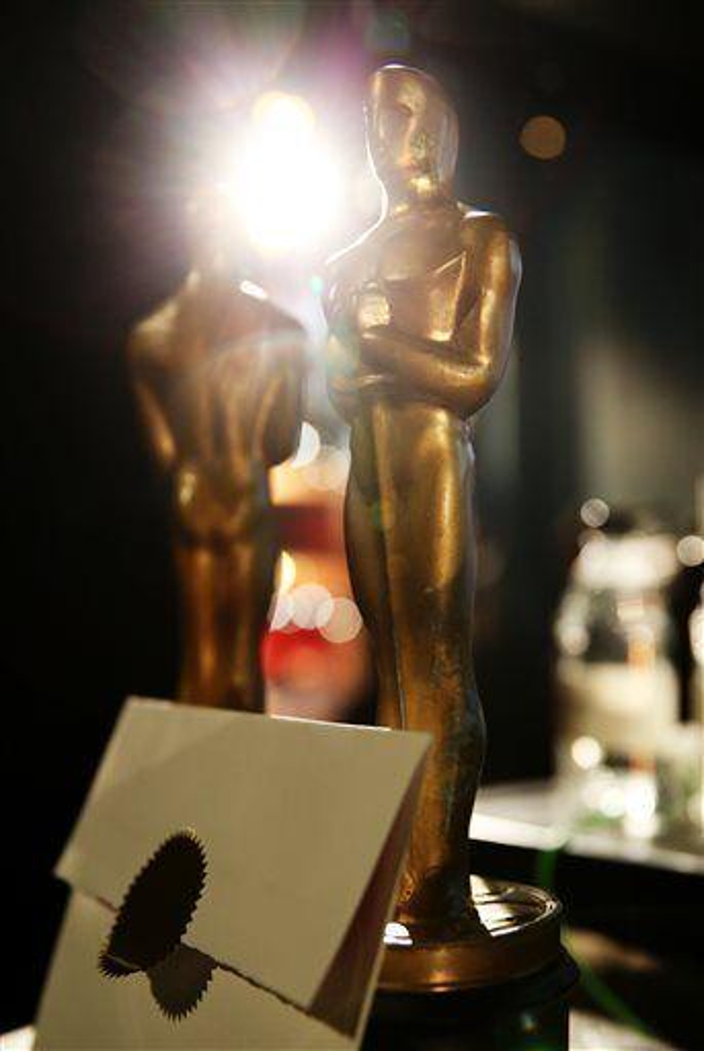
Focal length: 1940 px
width of the blurred bottle @ x=616, y=649 (mm): 80
farther from viewpoint the blurred bottle @ x=616, y=649 vs the round pedestal base @ x=479, y=945: blurred bottle
the blurred bottle @ x=616, y=649 → the gold oscar statuette @ x=425, y=518 length (mm): 749
longest side of the blurred bottle @ x=616, y=649 (mm): 181
